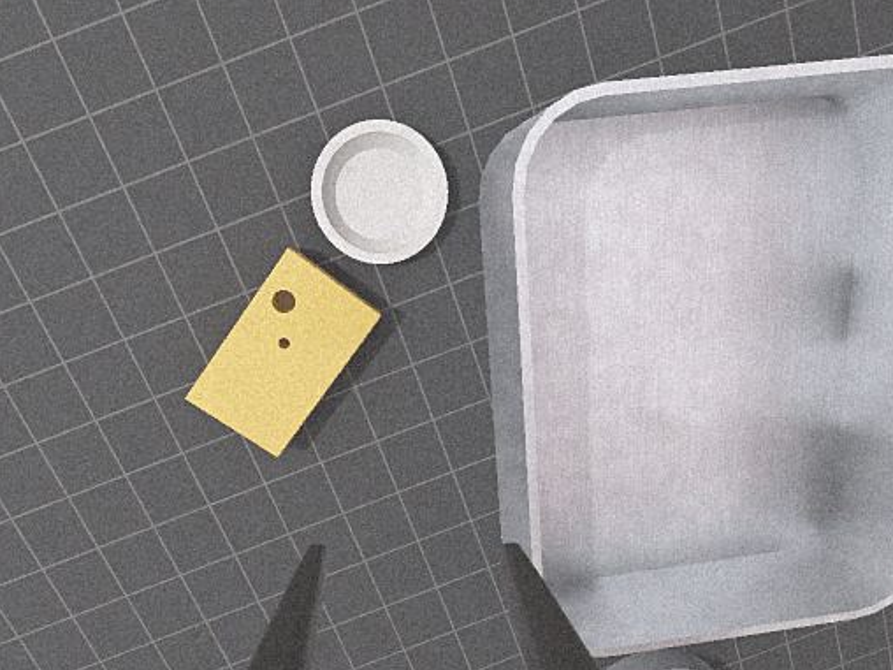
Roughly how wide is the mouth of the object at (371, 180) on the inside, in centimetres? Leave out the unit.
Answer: 5.0
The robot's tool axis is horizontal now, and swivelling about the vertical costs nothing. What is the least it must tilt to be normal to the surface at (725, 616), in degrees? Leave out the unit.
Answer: 0
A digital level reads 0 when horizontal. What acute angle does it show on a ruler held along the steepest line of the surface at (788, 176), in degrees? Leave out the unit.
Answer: 0
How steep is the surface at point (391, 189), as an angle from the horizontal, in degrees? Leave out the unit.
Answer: 0
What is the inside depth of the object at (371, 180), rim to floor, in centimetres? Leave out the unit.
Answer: 0.7
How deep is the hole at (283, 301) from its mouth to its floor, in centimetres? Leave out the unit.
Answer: 1.3
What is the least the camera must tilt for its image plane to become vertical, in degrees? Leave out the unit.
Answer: 77
